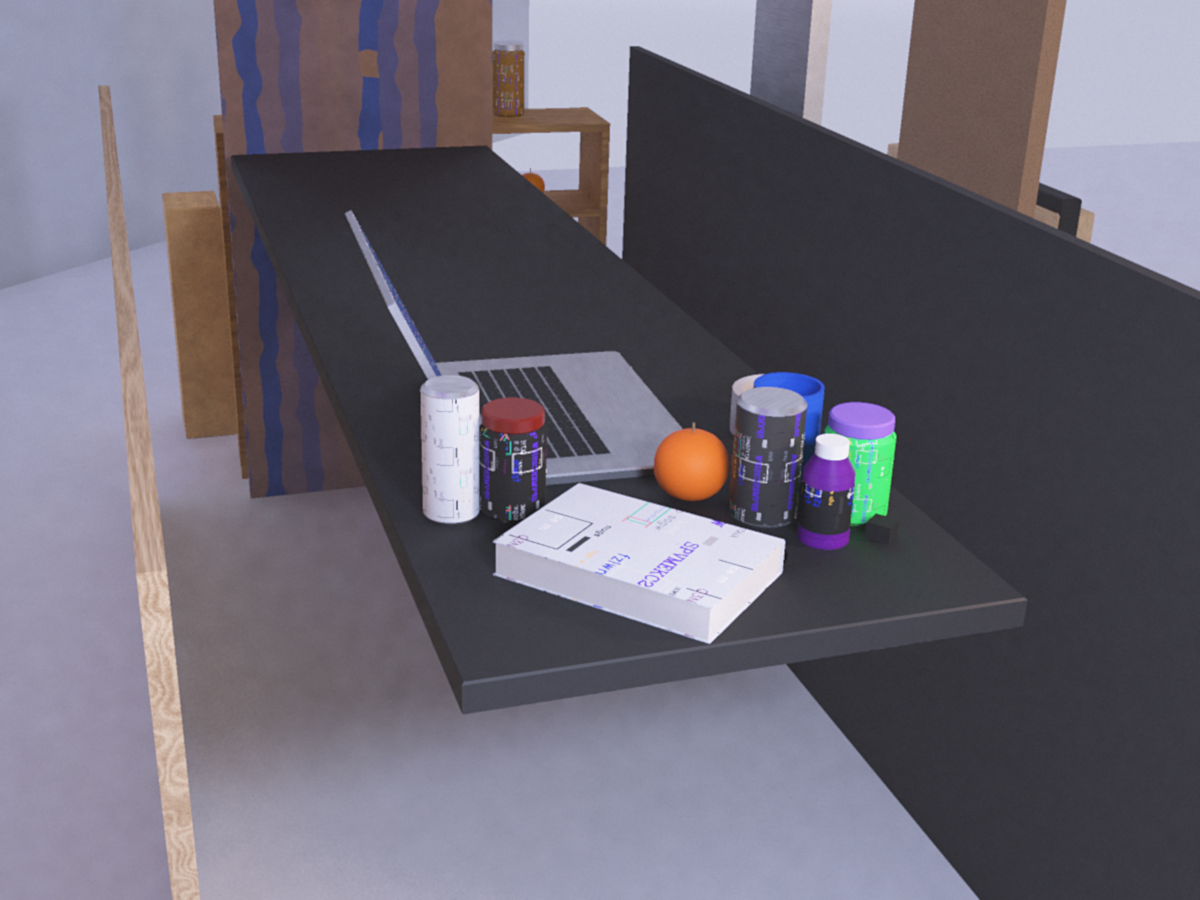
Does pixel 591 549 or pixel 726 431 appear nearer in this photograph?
pixel 591 549

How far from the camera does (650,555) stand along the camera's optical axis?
1.254 m

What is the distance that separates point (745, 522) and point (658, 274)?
162.3cm

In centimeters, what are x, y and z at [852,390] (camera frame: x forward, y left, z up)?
(219.9, -38.2, 9.0)

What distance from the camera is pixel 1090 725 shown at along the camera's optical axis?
1713 millimetres

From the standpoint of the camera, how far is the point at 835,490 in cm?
132.3

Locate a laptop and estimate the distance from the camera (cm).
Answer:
(572, 391), 166.5 cm

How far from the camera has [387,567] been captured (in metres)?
2.818

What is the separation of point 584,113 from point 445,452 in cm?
197.9

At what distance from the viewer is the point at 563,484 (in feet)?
4.793

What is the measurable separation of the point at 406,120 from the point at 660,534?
1.793 meters

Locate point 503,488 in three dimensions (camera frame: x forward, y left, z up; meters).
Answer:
(1.358, 0.090, -0.036)

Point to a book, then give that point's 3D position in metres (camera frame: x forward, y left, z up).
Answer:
[641,560], at (1.245, -0.036, -0.095)

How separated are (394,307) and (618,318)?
2.130 ft

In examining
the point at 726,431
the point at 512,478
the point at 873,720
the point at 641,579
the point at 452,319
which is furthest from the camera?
the point at 873,720

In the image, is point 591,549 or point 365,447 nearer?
point 591,549

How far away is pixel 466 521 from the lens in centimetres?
137.1

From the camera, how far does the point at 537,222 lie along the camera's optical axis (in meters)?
2.397

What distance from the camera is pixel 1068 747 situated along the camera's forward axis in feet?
5.771
